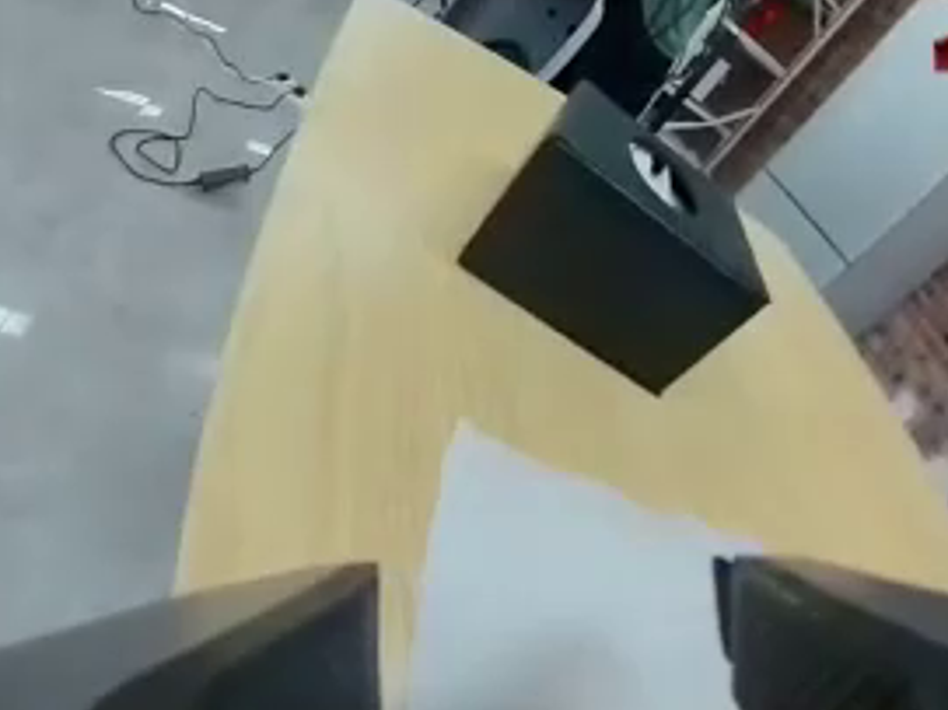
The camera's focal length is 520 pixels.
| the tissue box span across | 4.5 in. |
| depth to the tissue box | 8.3 in. |
